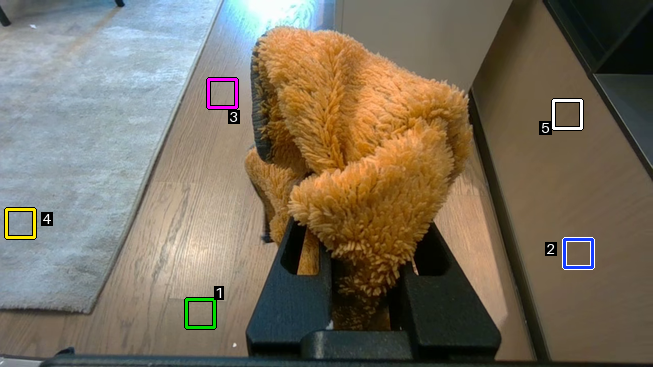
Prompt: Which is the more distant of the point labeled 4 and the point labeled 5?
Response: The point labeled 4

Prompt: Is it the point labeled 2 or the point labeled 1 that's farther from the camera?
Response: The point labeled 1

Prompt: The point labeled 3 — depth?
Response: Roughly 106.8 centimeters

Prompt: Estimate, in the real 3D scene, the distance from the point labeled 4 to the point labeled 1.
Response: Roughly 51.8 centimeters

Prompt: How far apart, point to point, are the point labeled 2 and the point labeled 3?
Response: Roughly 101.9 centimeters

